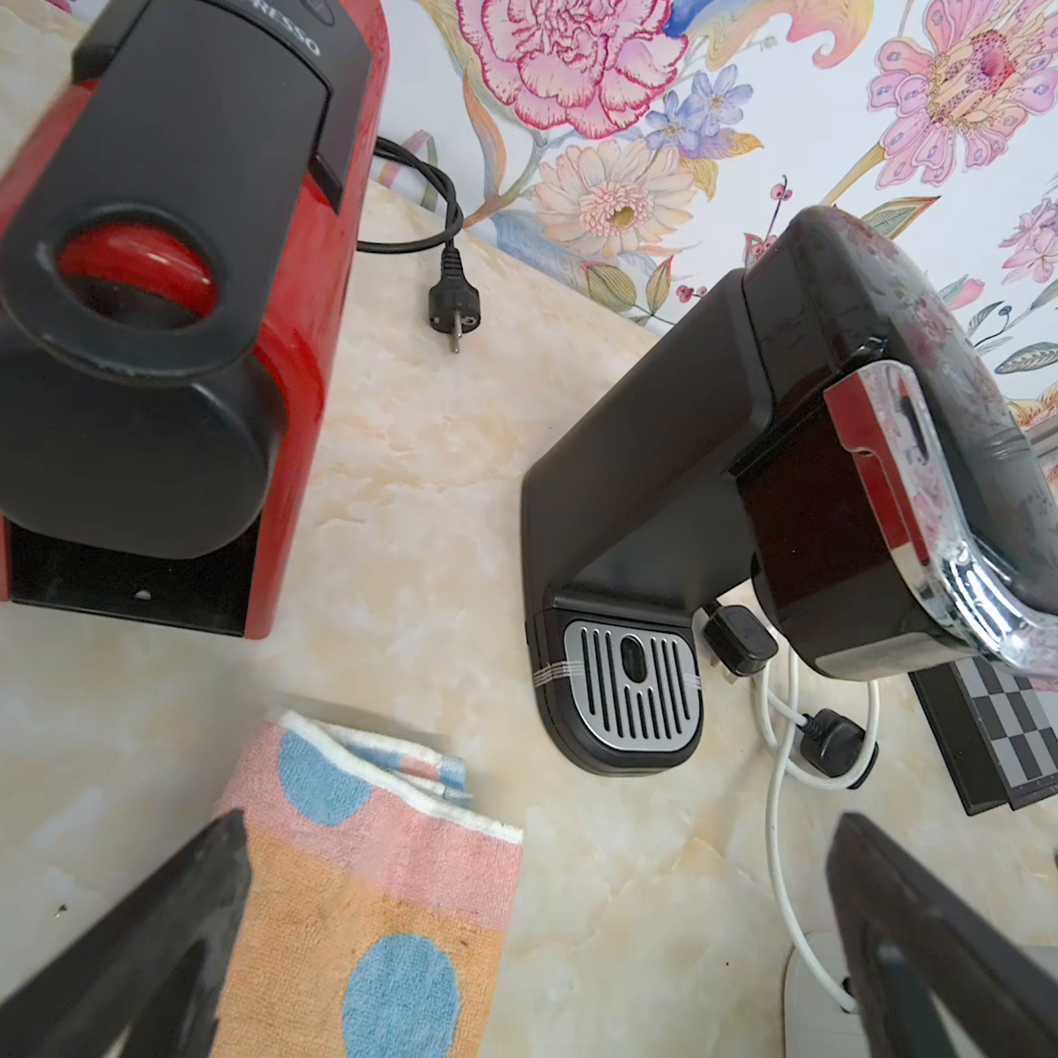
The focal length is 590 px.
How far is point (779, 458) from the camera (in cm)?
24.6
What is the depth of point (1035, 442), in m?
0.778
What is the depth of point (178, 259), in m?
0.117
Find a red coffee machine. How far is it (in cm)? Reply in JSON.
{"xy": [148, 262], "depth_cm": 11.5}
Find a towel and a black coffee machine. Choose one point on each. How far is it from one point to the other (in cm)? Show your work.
Towel: at (383, 875), depth ≈ 22.9 cm
Black coffee machine: at (807, 450), depth ≈ 23.4 cm
Difference across the image ≈ 22.6 cm
Depth difference = 23.4 - 22.9 = 0.5 cm
Straight-line distance = sqrt(difference across the image^2 + depth difference^2) = sqrt(22.6^2 + 0.5^2) = 22.6 cm
